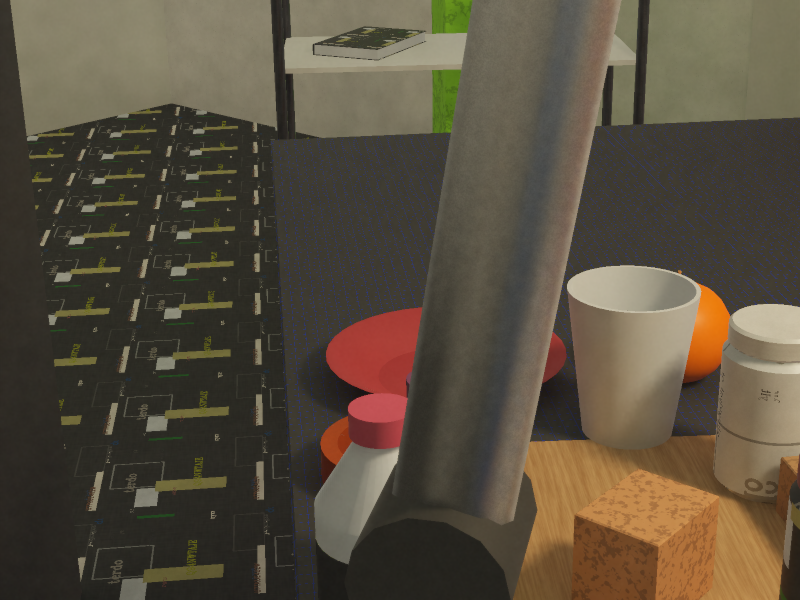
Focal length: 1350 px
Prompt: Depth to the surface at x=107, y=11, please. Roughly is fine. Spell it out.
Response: Four hundred forty centimetres

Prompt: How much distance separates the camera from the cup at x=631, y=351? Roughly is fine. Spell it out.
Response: Eighty-six centimetres

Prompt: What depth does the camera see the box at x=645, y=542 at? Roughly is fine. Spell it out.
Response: Sixty-eight centimetres

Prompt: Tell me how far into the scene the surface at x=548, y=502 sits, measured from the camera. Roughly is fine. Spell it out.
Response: Eighty-four centimetres

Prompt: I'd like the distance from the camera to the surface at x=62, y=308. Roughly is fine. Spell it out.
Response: Two hundred ninety centimetres

